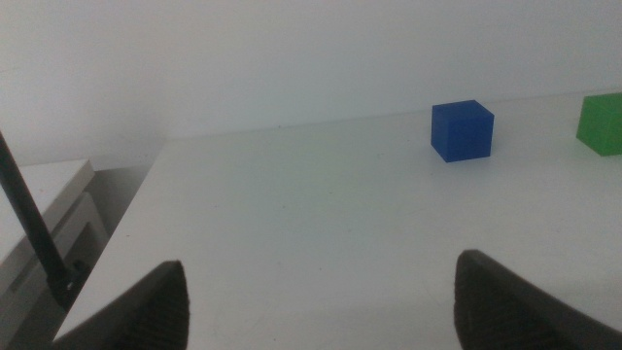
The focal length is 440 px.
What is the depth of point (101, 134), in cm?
65.3
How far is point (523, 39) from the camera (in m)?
0.597
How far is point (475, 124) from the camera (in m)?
0.485
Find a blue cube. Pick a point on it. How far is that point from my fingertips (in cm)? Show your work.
Where the fingertips would meet: at (329, 283), depth ≈ 11.9 cm
Blue cube: at (463, 121), depth ≈ 48.1 cm
Forward = object depth − fingertip depth = 48.1 − 11.9 = 36.2 cm
Right of the fingertips ≈ 15.7 cm
Down from the fingertips ≈ -9.0 cm
Distance = √(forward² + right² + down²) = √(36.2² + 15.7² + (-9.0)²) = 40.5 cm
